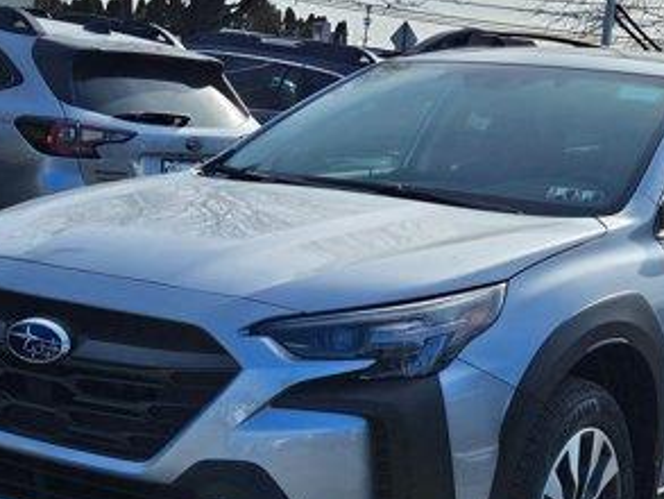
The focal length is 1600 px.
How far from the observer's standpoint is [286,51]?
57.4ft

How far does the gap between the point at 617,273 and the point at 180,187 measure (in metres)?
1.36

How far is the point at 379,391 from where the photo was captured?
142 inches

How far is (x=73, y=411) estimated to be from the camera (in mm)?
3791

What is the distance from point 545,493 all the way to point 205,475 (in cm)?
92

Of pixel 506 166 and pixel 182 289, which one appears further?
pixel 506 166

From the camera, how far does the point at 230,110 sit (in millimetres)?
9404

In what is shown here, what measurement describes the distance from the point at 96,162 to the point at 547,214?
15.4 feet

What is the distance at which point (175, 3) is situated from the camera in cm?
2249

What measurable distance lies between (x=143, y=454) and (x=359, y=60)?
13311 mm

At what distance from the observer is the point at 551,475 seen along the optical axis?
13.2 ft

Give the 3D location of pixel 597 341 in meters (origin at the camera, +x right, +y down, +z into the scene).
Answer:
(0.68, 0.24, 4.08)

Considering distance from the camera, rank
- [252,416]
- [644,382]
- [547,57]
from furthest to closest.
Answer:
1. [547,57]
2. [644,382]
3. [252,416]

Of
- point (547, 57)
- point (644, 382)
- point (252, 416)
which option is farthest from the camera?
point (547, 57)

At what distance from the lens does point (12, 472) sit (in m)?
3.92

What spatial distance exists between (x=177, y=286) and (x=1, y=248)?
62 centimetres

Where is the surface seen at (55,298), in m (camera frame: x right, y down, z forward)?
(-0.65, 0.11, 3.83)

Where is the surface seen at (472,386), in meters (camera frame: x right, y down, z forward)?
(0.33, 0.32, 3.71)

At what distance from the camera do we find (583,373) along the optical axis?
14.0ft

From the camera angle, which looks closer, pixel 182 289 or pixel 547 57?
pixel 182 289

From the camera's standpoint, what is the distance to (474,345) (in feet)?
12.3

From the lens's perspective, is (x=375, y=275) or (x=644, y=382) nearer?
(x=375, y=275)

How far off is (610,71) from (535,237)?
4.04 ft
